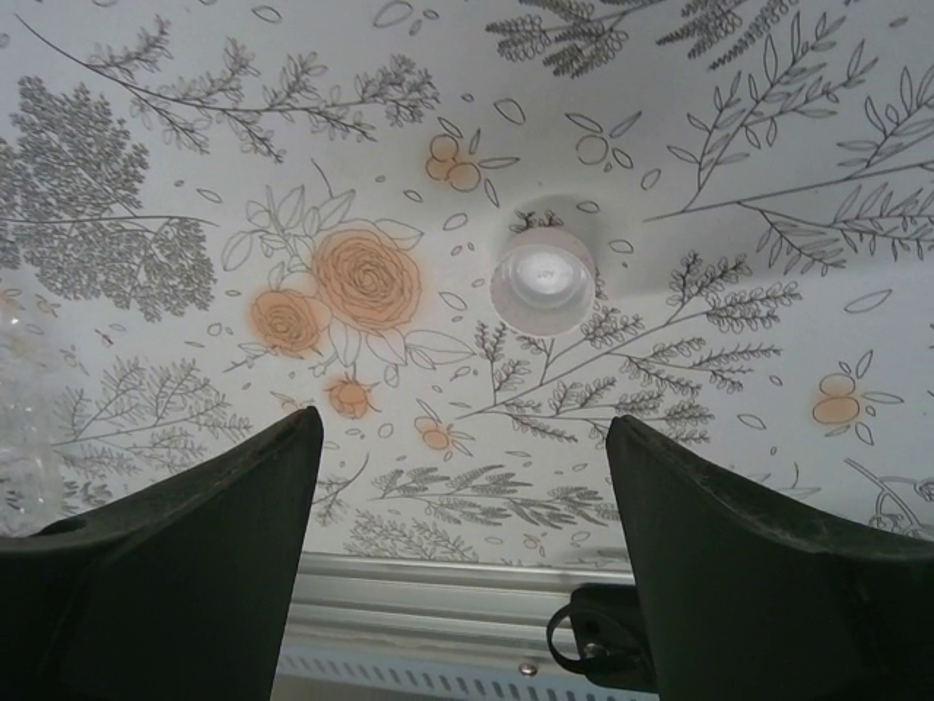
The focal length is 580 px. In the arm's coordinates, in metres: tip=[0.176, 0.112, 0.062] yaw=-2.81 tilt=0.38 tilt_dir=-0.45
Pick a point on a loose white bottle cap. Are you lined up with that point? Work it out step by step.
Loose white bottle cap: pixel (543, 282)
Where the gripper would land: (508, 320)
Gap right in the image: about 0.012 m
Gap up in the image: about 0.018 m
Image right, in the arm's axes = (cos(yaw), sin(yaw)) = (cos(-2.81), sin(-2.81)) = (-0.946, -0.326)
Image up, in the arm's axes = (-sin(yaw), cos(yaw)) = (0.326, -0.946)
Move = gap right * image right + gap up * image up = 0.012 * (-0.946, -0.326) + 0.018 * (0.326, -0.946) = (-0.005, -0.021) m
Goal = tip + move = (0.176, 0.112) + (-0.005, -0.021) = (0.171, 0.091) m
Distance to move = sqrt((-0.005)^2 + (-0.021)^2) = 0.022 m
Lined up (within 0.02 m)? 0.022 >= 0.02, so no
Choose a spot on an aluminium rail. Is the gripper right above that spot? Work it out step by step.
Aluminium rail: pixel (440, 586)
Where the gripper would land: (508, 320)
Gap right in the image: about -0.028 m
Gap up in the image: about -0.164 m
Image right, in the arm's axes = (cos(yaw), sin(yaw)) = (cos(-2.81), sin(-2.81)) = (-0.946, -0.326)
Image up, in the arm's axes = (-sin(yaw), cos(yaw)) = (0.326, -0.946)
Move = gap right * image right + gap up * image up = -0.028 * (-0.946, -0.326) + (-0.164) * (0.326, -0.946) = (-0.027, 0.164) m
Goal = tip + move = (0.176, 0.112) + (-0.027, 0.164) = (0.149, 0.276) m
Distance to move = sqrt((-0.027)^2 + 0.164^2) = 0.166 m
Lined up (within 0.02 m)? 0.166 >= 0.02, so no
